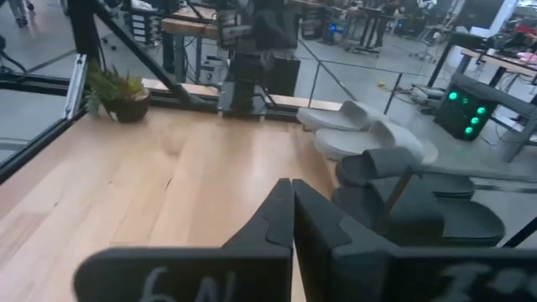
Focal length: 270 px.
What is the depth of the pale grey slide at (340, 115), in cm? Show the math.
Actual span: about 19.7 cm
Edges: (297, 116), (384, 115)
Span in pixels = sqrt((384 - 297)^2 + (116 - 115)^2) = 87 px
Depth = focal length * actual span / span in pixels = 270 * 19.7 / 87 = 61.1 cm
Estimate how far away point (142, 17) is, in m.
1.658
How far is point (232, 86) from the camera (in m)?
0.714
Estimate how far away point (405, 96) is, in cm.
392.7
